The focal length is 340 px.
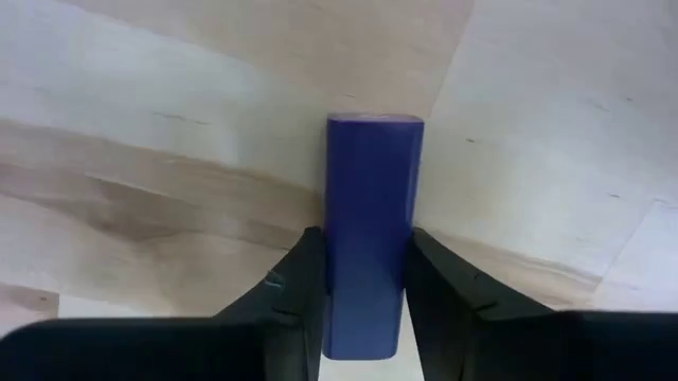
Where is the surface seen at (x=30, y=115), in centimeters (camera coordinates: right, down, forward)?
(-7.7, -1.8, 8.6)

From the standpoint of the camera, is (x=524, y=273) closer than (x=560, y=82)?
No

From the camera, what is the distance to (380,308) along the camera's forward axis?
0.102m

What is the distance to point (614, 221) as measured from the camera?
0.110m

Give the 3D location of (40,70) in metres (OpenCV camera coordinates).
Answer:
(-0.071, -0.029, 0.082)

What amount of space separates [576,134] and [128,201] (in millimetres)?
128

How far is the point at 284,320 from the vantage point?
0.056 metres

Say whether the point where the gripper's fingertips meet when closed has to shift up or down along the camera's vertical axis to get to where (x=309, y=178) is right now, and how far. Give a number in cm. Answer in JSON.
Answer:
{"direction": "up", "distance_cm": 2.1}

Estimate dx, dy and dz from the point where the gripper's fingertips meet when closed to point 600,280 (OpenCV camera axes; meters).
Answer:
(0.080, 0.013, 0.009)

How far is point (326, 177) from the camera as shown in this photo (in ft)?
0.304

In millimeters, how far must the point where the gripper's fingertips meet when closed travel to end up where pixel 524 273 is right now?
53

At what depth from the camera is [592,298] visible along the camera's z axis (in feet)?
0.395

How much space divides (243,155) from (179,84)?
23 millimetres

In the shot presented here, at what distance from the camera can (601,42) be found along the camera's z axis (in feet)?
0.294

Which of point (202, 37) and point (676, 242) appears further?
point (676, 242)

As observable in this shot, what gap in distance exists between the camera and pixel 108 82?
0.084m

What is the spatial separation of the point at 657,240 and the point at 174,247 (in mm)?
155

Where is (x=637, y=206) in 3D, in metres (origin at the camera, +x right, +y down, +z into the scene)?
(0.095, 0.006, 0.108)

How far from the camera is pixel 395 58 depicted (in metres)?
0.087

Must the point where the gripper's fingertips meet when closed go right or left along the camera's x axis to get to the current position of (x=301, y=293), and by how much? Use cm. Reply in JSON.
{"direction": "left", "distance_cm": 1.7}

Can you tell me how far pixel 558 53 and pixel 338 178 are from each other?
67 millimetres

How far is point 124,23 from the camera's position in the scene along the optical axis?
0.080m

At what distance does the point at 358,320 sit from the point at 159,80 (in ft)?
0.279

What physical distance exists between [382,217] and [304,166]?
2.6cm
